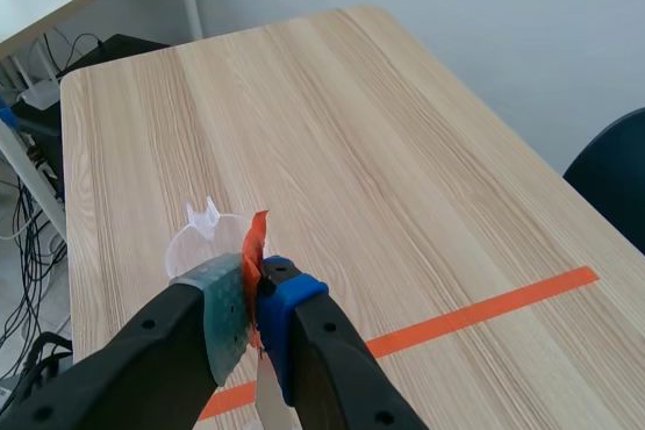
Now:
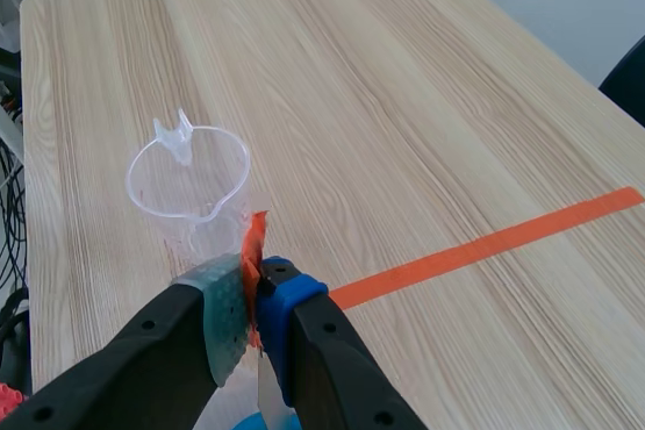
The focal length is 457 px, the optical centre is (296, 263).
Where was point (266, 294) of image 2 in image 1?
on the gripper
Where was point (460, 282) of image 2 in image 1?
[442, 348]
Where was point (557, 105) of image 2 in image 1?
[527, 190]
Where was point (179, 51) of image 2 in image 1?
[202, 131]
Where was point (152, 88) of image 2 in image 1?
[178, 165]
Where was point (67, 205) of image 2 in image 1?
[105, 270]
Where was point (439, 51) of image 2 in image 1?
[428, 138]
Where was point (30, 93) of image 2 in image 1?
[71, 165]
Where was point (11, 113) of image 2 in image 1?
[36, 163]
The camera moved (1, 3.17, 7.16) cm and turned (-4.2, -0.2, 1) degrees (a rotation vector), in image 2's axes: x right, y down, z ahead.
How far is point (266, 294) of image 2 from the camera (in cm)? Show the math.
Match in image 1: it moves with the camera, so can't triangulate
Estimated depth ≈ 11.3 cm
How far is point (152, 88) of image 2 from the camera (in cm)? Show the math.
Match in image 1: (178, 165)
Lens distortion: small
Without the rotation = (178, 165) rotated by (4.2, 0.2, -1) degrees = (176, 132)
Parallax in y = 132 - 88 = 44 px
Pixels from centre = 132 - 263 = -131 px
Depth = (focal length · move down - pixels from centre · move ahead) / parallax = (457 · 3.17 - (-131) · 7.16) / 44 = (1448.69 - (-937.96)) / 44 = 2386.65 / 44 = 54.2 cm
